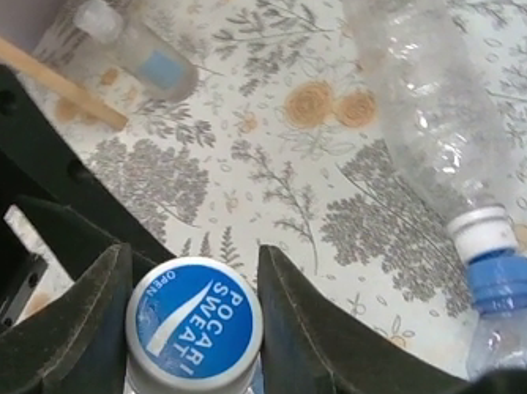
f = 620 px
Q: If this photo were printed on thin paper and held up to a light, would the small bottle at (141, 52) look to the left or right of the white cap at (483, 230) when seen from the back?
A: right
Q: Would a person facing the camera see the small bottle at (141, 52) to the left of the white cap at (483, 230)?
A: no
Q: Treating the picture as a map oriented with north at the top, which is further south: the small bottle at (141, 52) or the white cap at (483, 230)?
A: the white cap
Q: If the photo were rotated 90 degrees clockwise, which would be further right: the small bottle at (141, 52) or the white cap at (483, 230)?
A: the small bottle
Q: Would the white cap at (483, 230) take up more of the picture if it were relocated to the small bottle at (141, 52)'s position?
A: no
